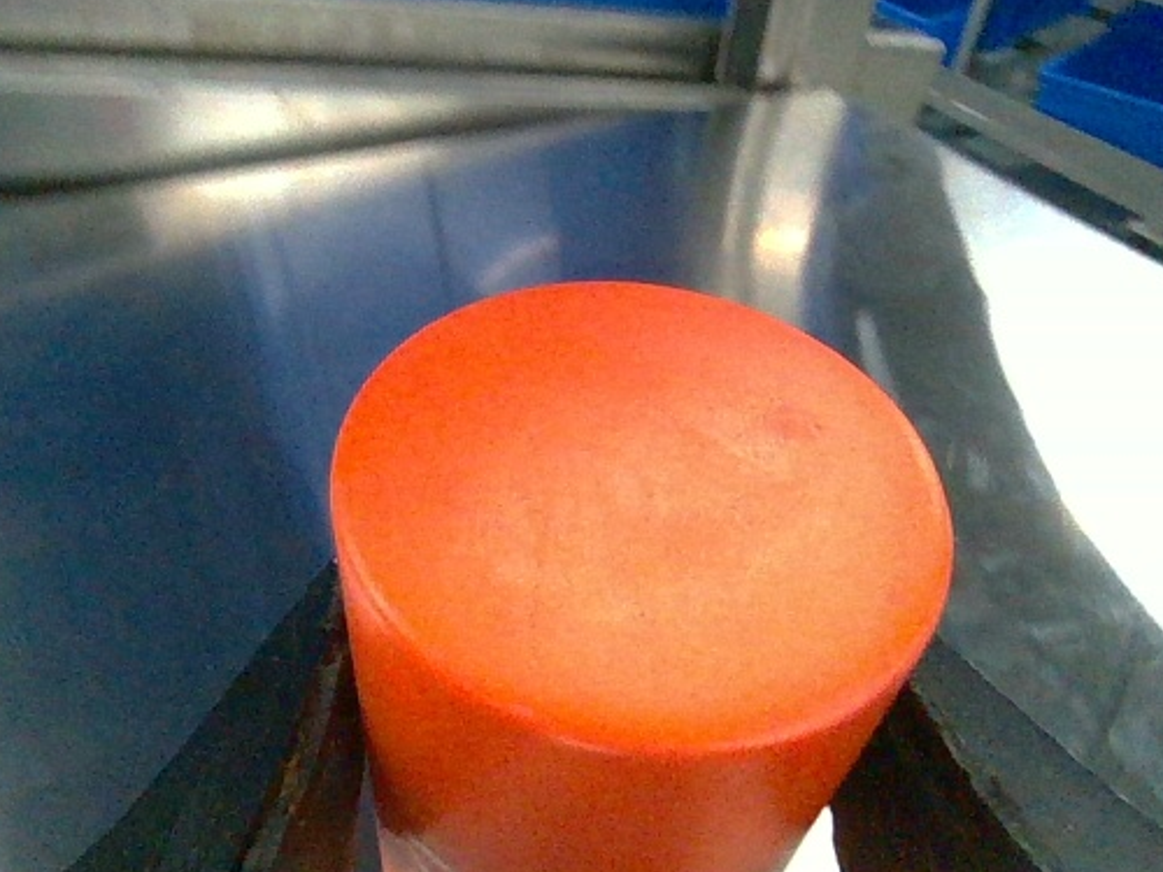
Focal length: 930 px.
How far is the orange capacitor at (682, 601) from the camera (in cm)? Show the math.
Actual span ≈ 4.3 cm
Edge pixels: (345, 601), (943, 601)
Span in the image = 943 − 345 = 598 px
Distance from the camera = focal length × actual span ÷ span in the image = 930 × 4.3 ÷ 598 = 6.7 cm
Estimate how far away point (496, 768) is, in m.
0.062
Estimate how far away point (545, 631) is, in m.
0.060
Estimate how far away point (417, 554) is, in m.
0.064
